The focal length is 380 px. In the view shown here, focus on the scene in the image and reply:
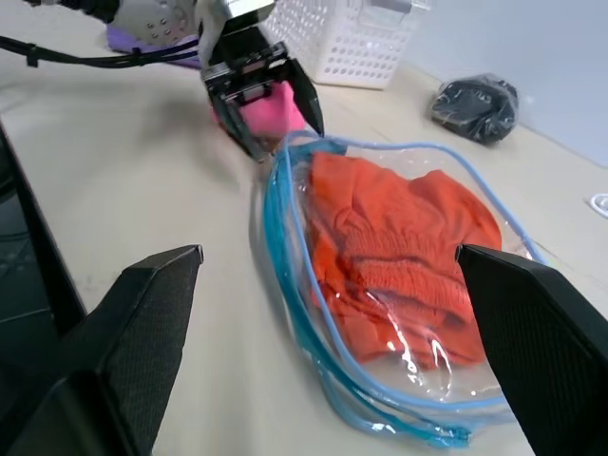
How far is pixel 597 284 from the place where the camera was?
34.9 cm

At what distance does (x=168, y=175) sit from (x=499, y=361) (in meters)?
0.29

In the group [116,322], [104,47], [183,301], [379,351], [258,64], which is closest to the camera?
[116,322]

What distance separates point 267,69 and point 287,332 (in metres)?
0.22

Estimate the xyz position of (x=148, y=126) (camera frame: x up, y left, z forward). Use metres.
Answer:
(0.101, 0.149, 0.371)

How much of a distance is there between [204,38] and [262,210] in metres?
0.14

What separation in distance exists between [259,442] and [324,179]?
7.89 inches

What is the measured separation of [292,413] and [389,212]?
0.580 feet

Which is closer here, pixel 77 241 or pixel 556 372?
pixel 556 372

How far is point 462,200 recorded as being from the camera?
0.34m

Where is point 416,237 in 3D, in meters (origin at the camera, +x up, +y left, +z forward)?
(-0.007, -0.092, 0.293)

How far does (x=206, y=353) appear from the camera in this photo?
206mm

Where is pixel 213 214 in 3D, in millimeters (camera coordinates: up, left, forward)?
(11, 68, 296)

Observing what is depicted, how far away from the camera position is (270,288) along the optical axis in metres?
0.25

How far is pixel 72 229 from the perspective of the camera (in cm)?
25.2

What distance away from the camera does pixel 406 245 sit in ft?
0.93

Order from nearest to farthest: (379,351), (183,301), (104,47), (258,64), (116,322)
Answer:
(116,322)
(183,301)
(379,351)
(258,64)
(104,47)

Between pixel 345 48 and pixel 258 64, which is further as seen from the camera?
pixel 345 48

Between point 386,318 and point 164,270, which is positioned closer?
point 164,270

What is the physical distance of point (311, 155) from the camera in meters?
0.34

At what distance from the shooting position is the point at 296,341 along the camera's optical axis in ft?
0.74

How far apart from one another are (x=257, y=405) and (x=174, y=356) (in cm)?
12.8

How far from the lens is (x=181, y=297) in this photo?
0.284 feet
